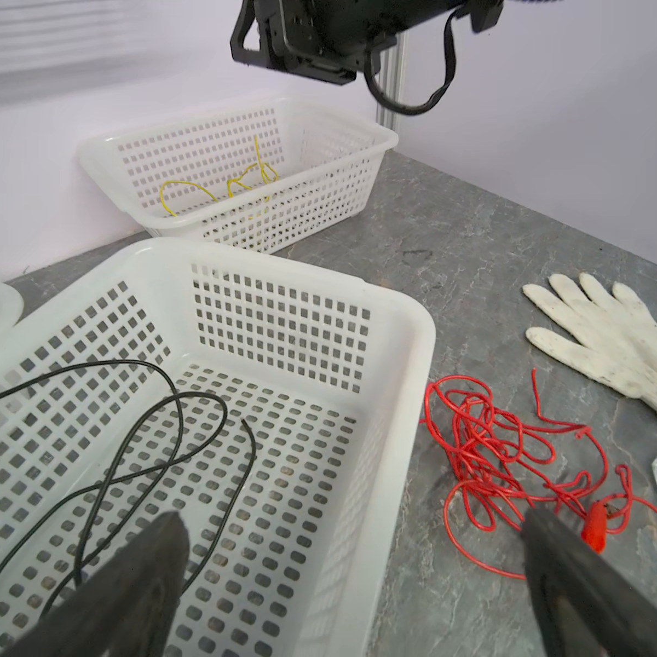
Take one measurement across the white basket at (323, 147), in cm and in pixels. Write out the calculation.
Real size ≈ 31.0 cm
Edges: (118, 207), (385, 151)
Size in pixels = √((385 − 118)² + (207 − 151)²) = 273 px
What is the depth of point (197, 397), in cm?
32.9
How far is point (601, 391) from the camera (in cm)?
34.8
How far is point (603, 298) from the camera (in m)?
0.430
